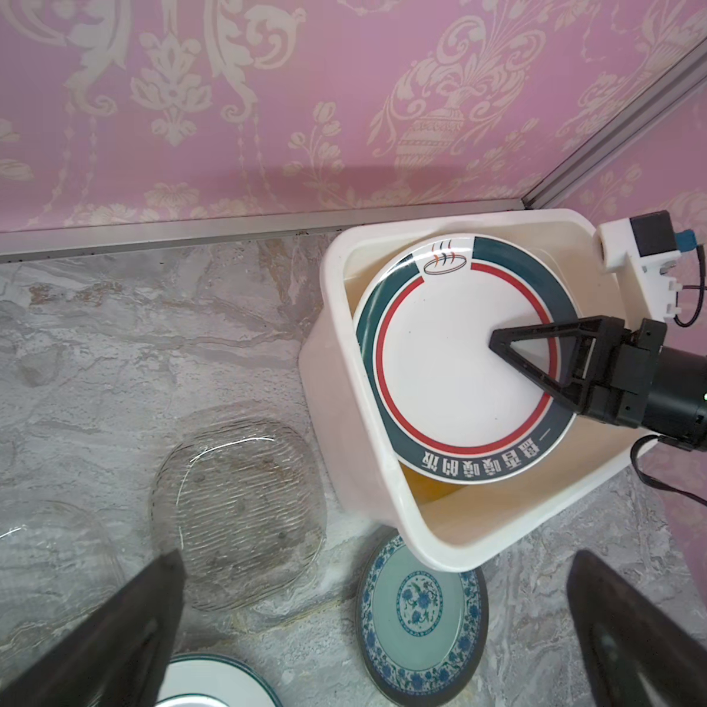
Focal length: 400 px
If the gripper is at the image centre, which way, left or right, must it move in the image to get away from the white plastic bin near [460, 528]?
=> left
To back away from the green-rimmed plate near [472, 423], should the gripper move toward the left or right side of the image?
=> left
